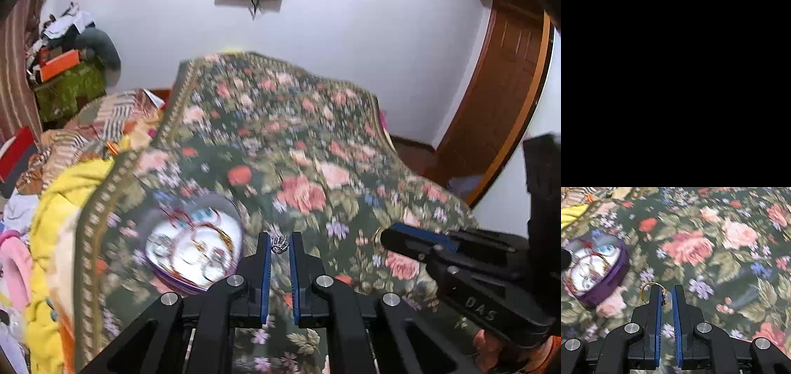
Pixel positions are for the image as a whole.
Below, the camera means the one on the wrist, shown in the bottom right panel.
Prompt: Find the depth of point (684, 231). (in mm) Just the number.
Response: 248

Prompt: Find the depth of point (599, 222). (in mm) Just the number.
Response: 305

Prompt: Find the depth of point (765, 208). (in mm) Just the number.
Response: 309

Prompt: Find the depth of point (598, 204). (in mm) Just the number.
Response: 369

Prompt: Find the depth of point (765, 202). (in mm) Just the number.
Response: 315

Prompt: Find the depth of point (596, 359). (in mm) Just the number.
Response: 66

